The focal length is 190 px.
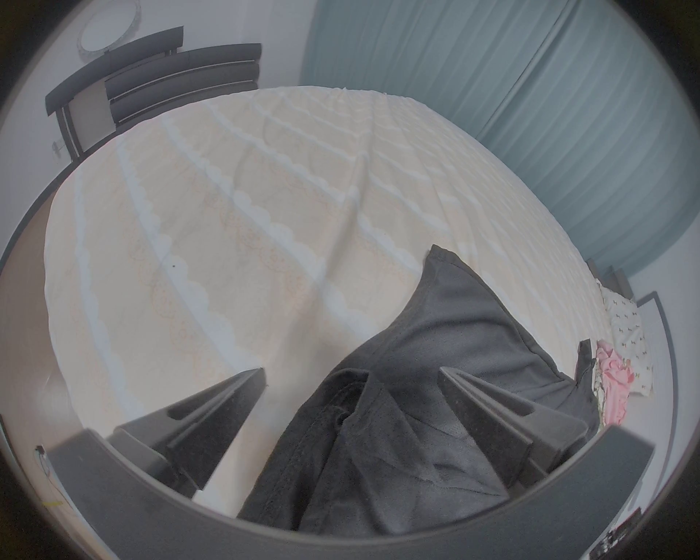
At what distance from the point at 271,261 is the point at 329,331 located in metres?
0.06

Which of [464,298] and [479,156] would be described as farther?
[479,156]

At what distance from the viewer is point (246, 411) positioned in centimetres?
7.0

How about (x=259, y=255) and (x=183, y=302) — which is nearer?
(x=183, y=302)

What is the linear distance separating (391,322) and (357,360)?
0.130 ft

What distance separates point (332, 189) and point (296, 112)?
242 millimetres

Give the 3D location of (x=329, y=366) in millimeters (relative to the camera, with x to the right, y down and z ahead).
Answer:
(-12, 53, 109)

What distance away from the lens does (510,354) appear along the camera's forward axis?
141 mm

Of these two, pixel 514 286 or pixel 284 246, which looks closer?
pixel 284 246

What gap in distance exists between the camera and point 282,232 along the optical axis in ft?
0.47

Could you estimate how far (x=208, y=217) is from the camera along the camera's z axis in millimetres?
131

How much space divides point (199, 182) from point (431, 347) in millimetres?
251

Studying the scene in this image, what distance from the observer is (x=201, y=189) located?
141mm

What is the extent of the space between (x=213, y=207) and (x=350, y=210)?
12.4cm

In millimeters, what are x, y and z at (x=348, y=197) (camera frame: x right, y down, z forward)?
(0, -83, 181)

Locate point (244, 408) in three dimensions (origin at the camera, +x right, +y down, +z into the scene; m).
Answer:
(-0.047, 0.058, 0.070)

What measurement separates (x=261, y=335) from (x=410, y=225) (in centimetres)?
17.2

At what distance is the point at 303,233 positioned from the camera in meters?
0.15

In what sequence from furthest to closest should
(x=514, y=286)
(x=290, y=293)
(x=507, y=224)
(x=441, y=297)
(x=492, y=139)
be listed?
1. (x=492, y=139)
2. (x=507, y=224)
3. (x=514, y=286)
4. (x=441, y=297)
5. (x=290, y=293)

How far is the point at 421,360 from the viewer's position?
11.6 centimetres

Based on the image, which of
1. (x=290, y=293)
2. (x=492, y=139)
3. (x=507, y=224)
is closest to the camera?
(x=290, y=293)

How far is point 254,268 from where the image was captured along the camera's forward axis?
12.4 cm

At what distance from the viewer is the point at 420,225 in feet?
0.64
